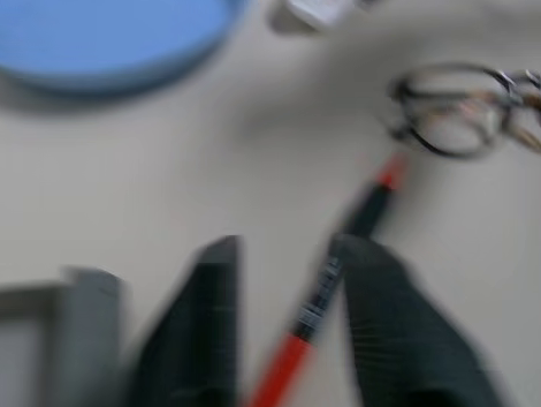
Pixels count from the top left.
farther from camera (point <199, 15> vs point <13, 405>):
point <199, 15>
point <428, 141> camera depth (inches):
9.2
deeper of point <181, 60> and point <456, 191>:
point <181, 60>
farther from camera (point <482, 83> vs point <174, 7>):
point <174, 7>
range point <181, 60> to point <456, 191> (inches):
6.5
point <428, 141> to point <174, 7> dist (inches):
7.9
